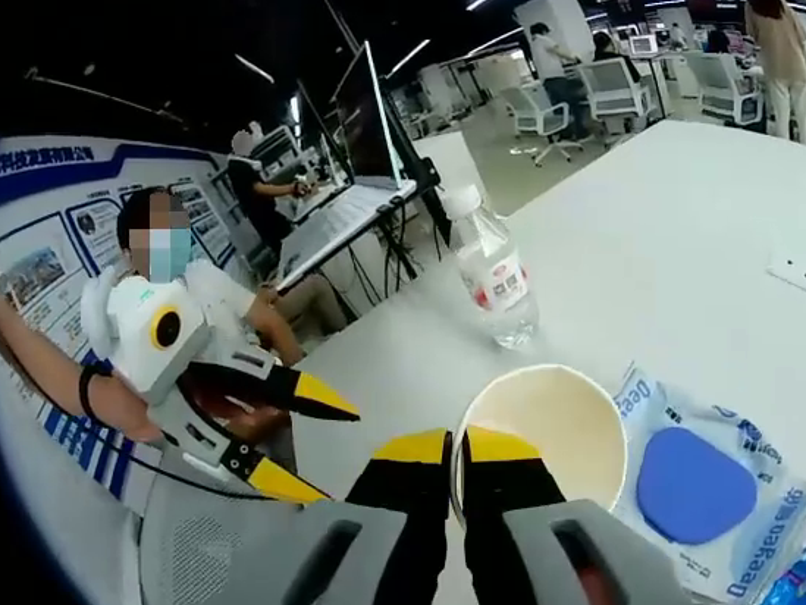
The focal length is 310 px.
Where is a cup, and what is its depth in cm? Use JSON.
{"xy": [545, 404], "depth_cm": 11.5}
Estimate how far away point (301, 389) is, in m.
0.180
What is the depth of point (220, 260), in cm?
296.9
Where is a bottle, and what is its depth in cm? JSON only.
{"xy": [494, 275], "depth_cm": 25.9}
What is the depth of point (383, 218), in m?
0.441
